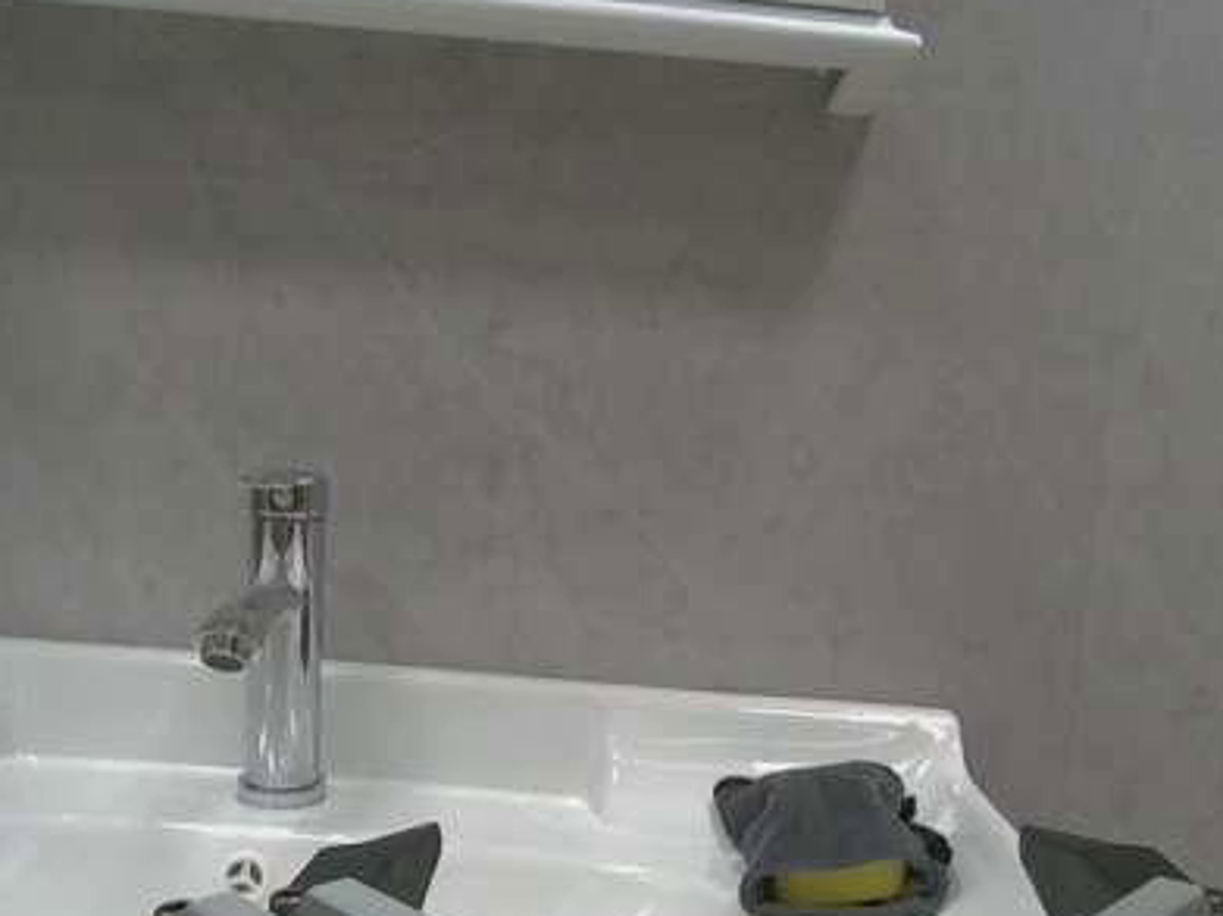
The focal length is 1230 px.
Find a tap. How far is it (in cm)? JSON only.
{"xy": [261, 636], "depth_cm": 61.1}
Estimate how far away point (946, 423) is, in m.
0.77
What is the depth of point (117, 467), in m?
0.76
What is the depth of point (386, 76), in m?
0.74
